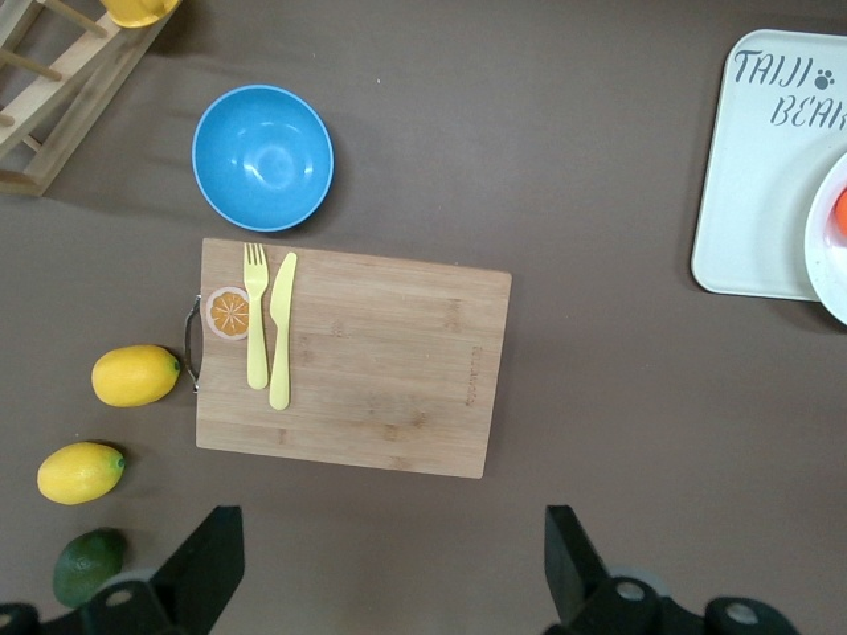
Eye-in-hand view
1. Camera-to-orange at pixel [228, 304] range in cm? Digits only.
55.1
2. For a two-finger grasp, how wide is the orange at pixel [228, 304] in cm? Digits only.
4.6
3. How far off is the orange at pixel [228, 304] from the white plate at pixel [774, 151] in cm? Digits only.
60.9
